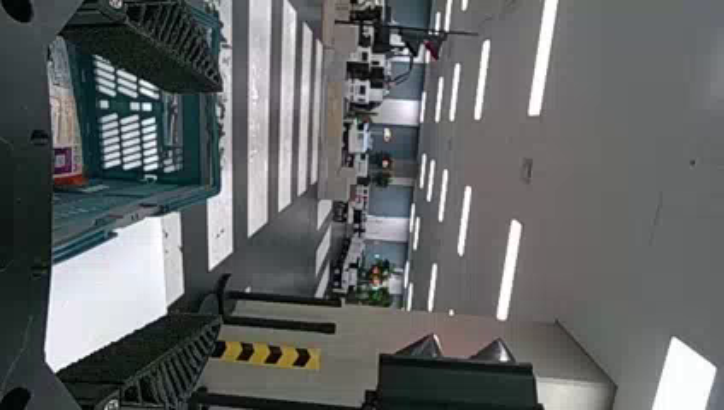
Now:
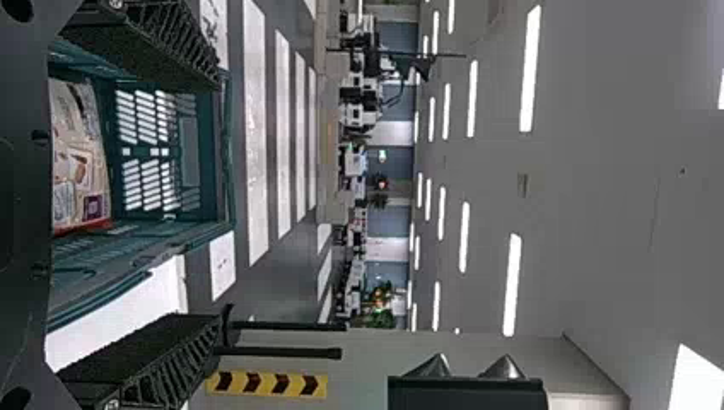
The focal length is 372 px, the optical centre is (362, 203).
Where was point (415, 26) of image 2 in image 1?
[428, 1]
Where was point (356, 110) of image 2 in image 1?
[362, 86]
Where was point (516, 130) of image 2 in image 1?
[524, 114]
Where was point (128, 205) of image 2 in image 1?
[106, 163]
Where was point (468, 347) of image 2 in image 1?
[461, 329]
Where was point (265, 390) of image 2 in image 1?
[258, 360]
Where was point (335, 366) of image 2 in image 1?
[328, 340]
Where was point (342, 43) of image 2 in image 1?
[351, 15]
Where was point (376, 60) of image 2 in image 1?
[386, 35]
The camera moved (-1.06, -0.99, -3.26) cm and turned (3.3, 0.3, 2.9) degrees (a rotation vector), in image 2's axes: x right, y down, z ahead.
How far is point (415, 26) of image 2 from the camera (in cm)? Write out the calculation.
Same point in image 1: (428, 1)
Lens distortion: small
Without the rotation = (428, 1) rotated by (-3.3, -0.3, -2.9) degrees = (415, 25)
Parallax in y = 25 - 26 = -1 px, too small to triangulate
Depth by eye: about 1202.7 cm
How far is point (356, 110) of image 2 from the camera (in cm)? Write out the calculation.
Same point in image 1: (362, 86)
Lens distortion: small
Without the rotation = (362, 86) rotated by (-3.3, -0.3, -2.9) degrees = (355, 109)
Parallax in x = 355 - 356 = -1 px, too small to triangulate
Depth by eye: about 918.2 cm
